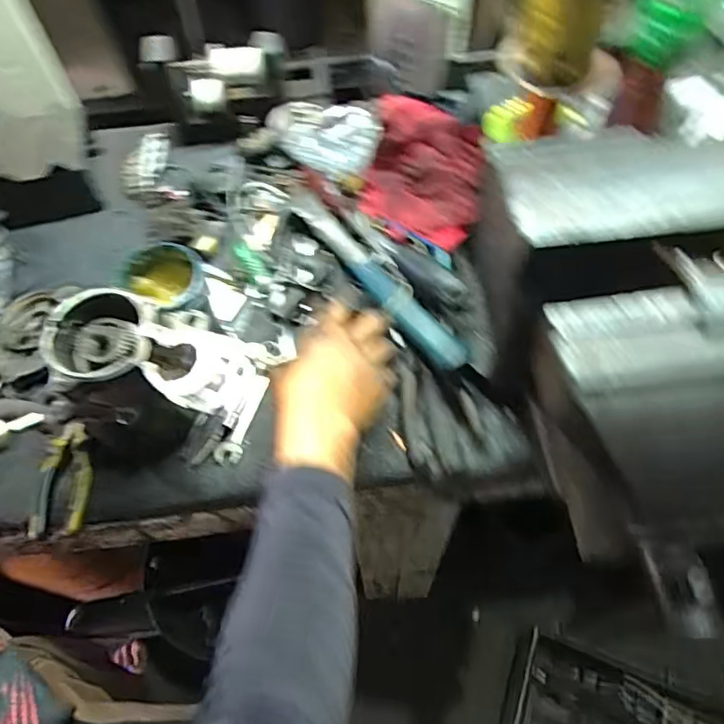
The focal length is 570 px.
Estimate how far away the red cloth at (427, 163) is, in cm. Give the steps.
Edge pixels: (422, 100), (397, 238)
Physical span ≈ 15.9 cm
Span in the image = √((422 − 397)² + (238 − 100)²) = 140 px
Distance from the camera = focal length × physical span / span in the image = 570 × 15.9 / 140 = 64.7 cm
